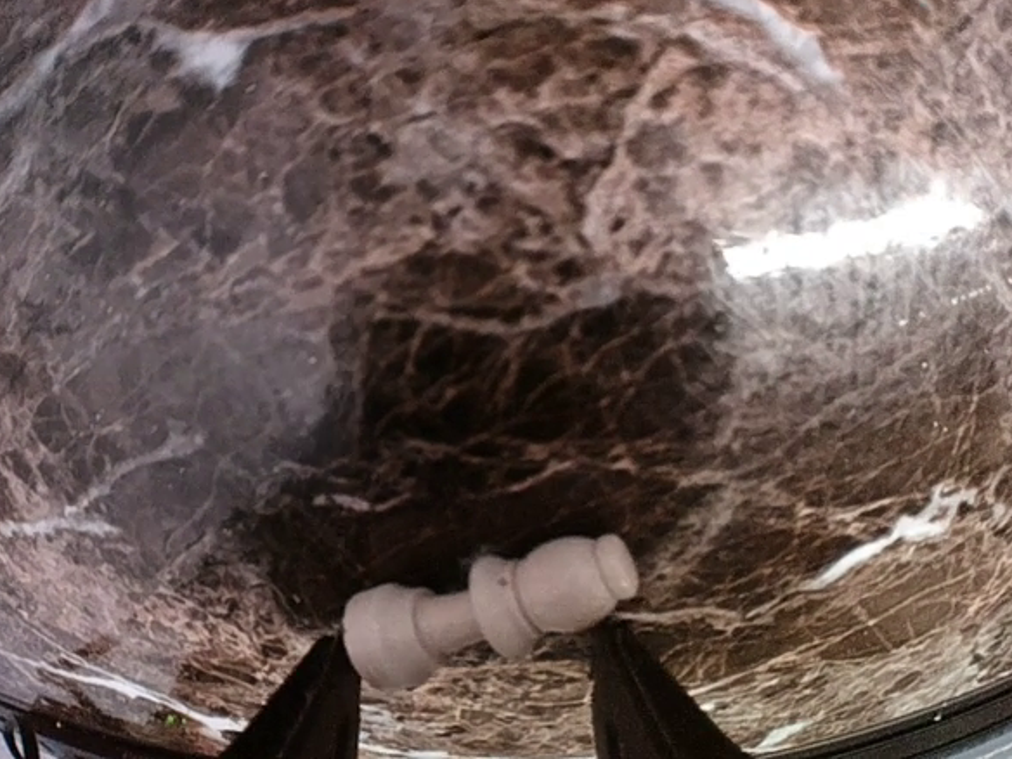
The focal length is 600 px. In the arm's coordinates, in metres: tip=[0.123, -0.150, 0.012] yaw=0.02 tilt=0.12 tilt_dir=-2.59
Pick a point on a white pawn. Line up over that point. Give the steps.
White pawn: at (401, 629)
Going straight down, the gripper lands at: (478, 642)
Gap right in the image ~ -0.011 m
Gap up in the image ~ 0.017 m
Image right, in the arm's axes = (cos(yaw), sin(yaw)) = (cos(0.02), sin(0.02)) = (1.000, 0.020)
Image up, in the arm's axes = (-sin(yaw), cos(yaw)) = (-0.020, 1.000)
Move = gap right * image right + gap up * image up = -0.011 * (1.000, 0.020) + 0.017 * (-0.020, 1.000) = (-0.011, 0.017) m
Target = tip + move = (0.123, -0.150) + (-0.011, 0.017) = (0.112, -0.133) m
Distance to move = sqrt((-0.011)**2 + 0.017**2) = 0.02025 m
Lined up before the move (within 0.02 m)? 0.02025 >= 0.02, so no
